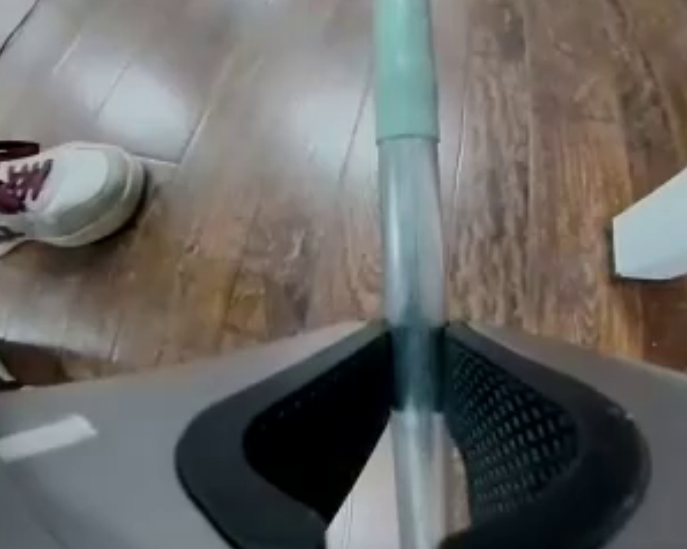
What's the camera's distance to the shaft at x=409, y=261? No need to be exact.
11 cm.
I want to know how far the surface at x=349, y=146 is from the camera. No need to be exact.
31 cm.
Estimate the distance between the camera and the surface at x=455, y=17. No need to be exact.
31 cm.
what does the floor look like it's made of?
wood or wood-look planks
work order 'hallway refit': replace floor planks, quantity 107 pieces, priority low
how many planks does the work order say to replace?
the work order says to replace 107 planks.
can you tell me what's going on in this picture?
a gripper with black, textured fingers is around a pole that's part green and part silvery, above a brown plank floor with a light-coloured shoe off to the left.
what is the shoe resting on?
the shoe is on the brown floor.
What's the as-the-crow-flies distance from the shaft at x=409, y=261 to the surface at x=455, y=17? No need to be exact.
36 cm.
